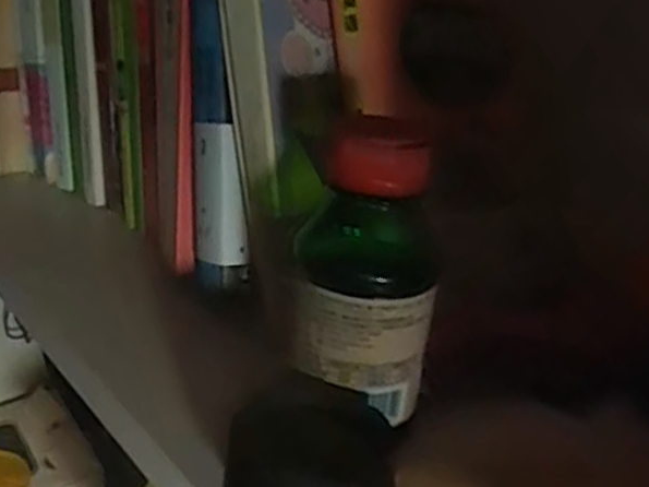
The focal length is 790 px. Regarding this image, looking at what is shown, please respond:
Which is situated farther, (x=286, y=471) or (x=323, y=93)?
(x=323, y=93)

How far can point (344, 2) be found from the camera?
290mm

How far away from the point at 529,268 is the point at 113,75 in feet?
0.69

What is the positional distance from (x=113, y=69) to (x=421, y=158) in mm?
201

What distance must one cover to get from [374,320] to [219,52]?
123 mm

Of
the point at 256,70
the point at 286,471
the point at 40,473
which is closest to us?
the point at 286,471

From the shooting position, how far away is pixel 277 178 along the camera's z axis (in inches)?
11.16

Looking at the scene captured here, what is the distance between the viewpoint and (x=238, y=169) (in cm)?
29.5

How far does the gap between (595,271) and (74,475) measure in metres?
0.47

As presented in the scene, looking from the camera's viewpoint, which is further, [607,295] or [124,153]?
[124,153]

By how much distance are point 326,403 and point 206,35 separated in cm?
14.4

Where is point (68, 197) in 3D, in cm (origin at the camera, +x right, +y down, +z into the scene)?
(-13.6, -2.5, 41.4)

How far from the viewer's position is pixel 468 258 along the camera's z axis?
0.31 m

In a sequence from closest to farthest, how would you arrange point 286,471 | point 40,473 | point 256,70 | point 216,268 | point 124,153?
1. point 286,471
2. point 256,70
3. point 216,268
4. point 124,153
5. point 40,473

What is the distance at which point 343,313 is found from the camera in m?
0.23

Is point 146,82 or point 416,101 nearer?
point 416,101

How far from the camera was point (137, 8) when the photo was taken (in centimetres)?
33.4

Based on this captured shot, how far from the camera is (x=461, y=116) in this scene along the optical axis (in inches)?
12.67

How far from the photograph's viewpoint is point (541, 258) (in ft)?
1.07

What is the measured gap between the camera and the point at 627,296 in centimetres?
32.3

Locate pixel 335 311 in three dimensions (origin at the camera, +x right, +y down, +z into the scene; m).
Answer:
(0.003, 0.020, 0.229)

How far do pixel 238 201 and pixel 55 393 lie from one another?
45.5 cm

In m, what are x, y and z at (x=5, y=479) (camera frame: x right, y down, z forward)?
(-0.247, 0.183, 0.606)
